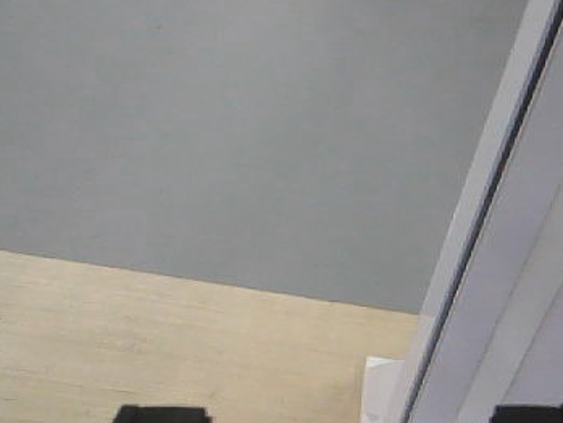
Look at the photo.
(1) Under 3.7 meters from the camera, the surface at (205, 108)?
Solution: yes
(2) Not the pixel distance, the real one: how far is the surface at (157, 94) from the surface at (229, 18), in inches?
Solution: Just about 15.9 inches.
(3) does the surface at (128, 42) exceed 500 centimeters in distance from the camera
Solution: no
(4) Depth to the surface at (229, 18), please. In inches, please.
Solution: Around 84.2 inches.
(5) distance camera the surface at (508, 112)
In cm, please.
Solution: Roughly 42.3 centimeters.
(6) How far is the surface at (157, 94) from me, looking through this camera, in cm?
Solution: Roughly 185.0 centimeters.
